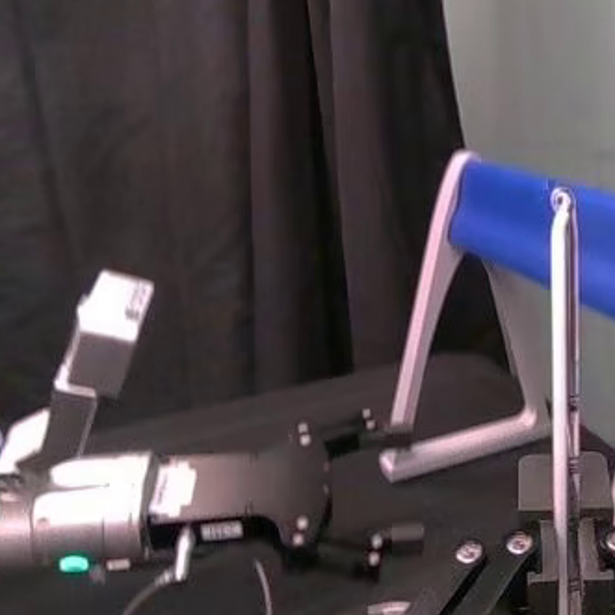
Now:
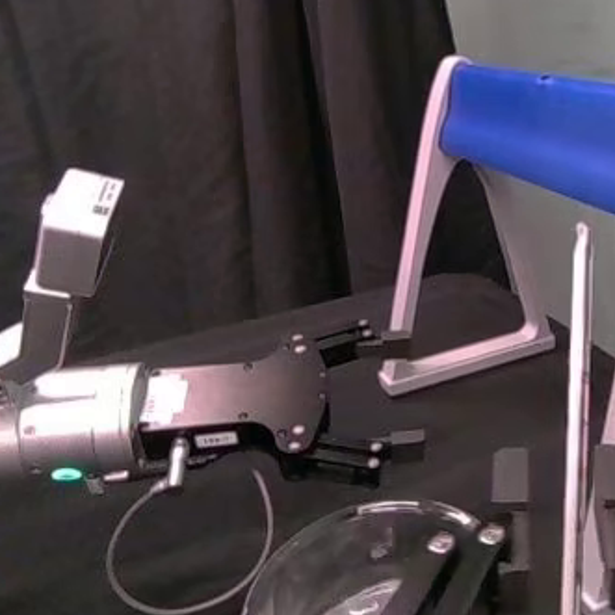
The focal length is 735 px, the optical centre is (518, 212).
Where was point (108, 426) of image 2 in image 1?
[119, 517]
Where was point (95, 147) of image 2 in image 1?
[106, 214]
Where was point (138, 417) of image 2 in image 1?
[148, 508]
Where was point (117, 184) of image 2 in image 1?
[147, 289]
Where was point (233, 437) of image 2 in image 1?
[238, 529]
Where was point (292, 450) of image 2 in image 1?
[295, 544]
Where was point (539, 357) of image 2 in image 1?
[537, 445]
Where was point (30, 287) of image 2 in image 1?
[60, 385]
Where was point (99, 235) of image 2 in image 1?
[131, 339]
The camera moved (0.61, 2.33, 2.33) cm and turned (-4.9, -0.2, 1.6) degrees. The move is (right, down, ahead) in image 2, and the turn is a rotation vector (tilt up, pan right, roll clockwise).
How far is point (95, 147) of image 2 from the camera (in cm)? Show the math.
Match in image 1: (106, 214)
Lens distortion: small
Without the rotation = (106, 214) rotated by (4.9, 0.2, -1.6) degrees = (108, 163)
Parallax in y = 163 - 147 = 16 px
Pixels from centre = 163 - 212 = -49 px
Depth = (focal length * move down - pixels from centre * move ahead) / parallax = (735 * 2.33 - (-49) * 2.33) / 16 = (1712.55 - (-114.17)) / 16 = 1826.72 / 16 = 114.2 cm
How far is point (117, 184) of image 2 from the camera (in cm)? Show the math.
Match in image 1: (147, 289)
Lens distortion: small
Without the rotation = (147, 289) rotated by (4.9, 0.2, -1.6) degrees = (154, 236)
Parallax in y = 236 - 184 = 52 px
Pixels from centre = 236 - 212 = 24 px
Depth = (focal length * move down - pixels from centre * move ahead) / parallax = (735 * 2.33 - 24 * 2.33) / 52 = (1712.55 - 55.92) / 52 = 1656.63 / 52 = 31.9 cm
